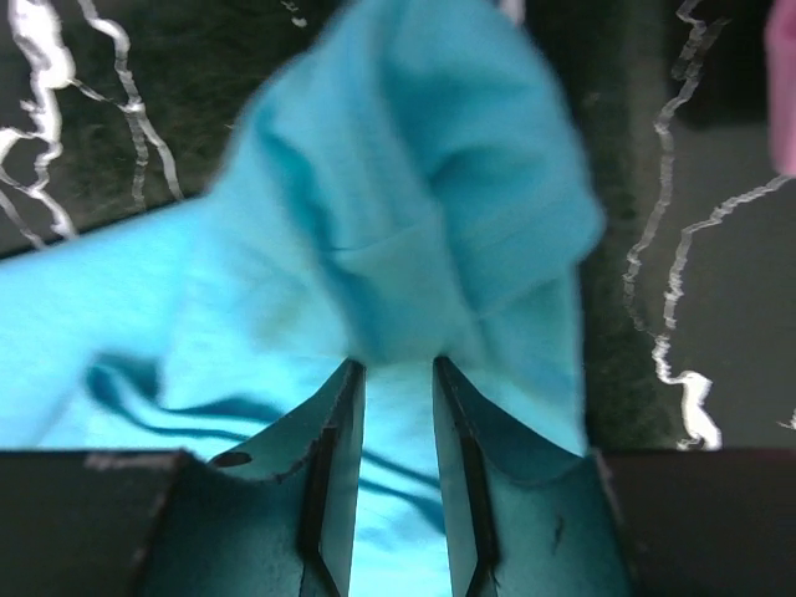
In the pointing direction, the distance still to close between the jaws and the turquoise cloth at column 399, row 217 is 0.5 inches.
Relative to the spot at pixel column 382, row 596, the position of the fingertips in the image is higher.
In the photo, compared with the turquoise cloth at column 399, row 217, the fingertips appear lower.
